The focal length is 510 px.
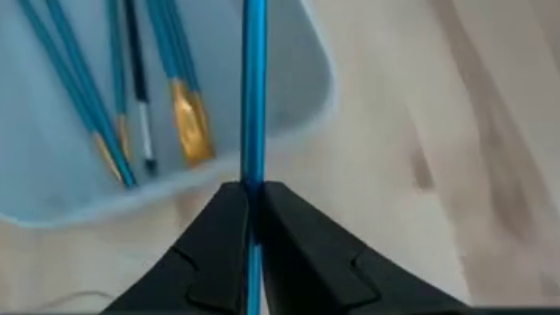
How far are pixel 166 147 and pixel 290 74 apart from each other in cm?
7.6

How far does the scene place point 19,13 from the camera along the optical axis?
0.867 feet

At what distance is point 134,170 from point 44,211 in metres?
0.049

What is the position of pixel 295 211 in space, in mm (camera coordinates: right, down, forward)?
(2, 9, 91)

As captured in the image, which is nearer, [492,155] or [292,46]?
[292,46]

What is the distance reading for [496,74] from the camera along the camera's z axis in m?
0.309

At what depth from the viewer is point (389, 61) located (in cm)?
30.3

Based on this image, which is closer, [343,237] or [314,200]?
[343,237]

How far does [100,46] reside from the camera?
26.6 centimetres

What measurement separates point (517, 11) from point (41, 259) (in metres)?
0.305

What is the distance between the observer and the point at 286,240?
82mm

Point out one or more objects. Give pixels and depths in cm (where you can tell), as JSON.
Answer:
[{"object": "blue-handled paintbrush", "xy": [251, 50]}, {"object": "pale blue bin", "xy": [14, 184], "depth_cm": 22.8}]

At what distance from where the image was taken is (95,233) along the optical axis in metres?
0.246

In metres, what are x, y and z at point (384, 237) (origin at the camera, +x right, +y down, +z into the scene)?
(0.055, 0.043, 0.282)

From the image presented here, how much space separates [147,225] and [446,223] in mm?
160

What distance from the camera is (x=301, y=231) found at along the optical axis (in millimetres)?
82

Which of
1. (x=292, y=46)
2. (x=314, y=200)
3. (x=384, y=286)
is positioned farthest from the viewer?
(x=314, y=200)

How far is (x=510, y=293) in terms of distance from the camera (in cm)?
28.5
